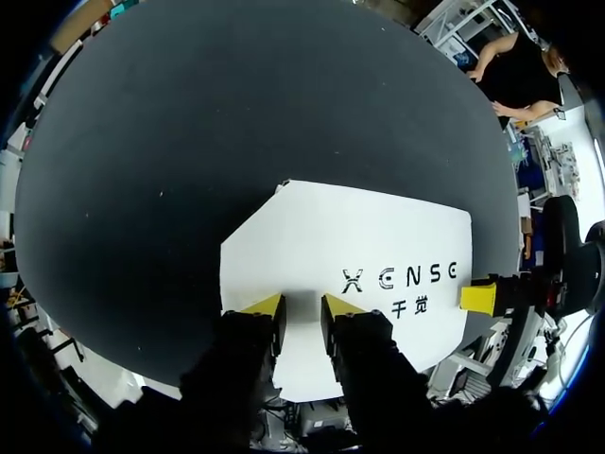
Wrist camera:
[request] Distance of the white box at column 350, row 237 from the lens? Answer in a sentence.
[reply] The white box at column 350, row 237 lies at roughly 0.116 metres from the camera.
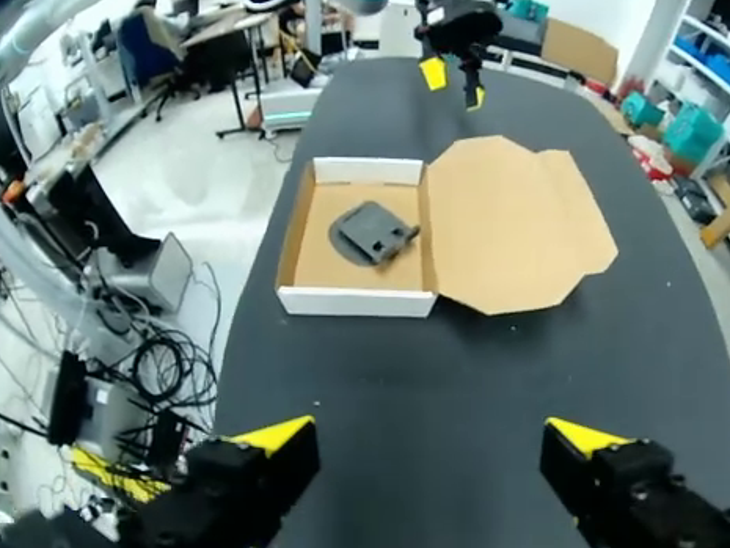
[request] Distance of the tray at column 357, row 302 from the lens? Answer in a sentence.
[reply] The tray at column 357, row 302 lies at roughly 0.304 metres from the camera.
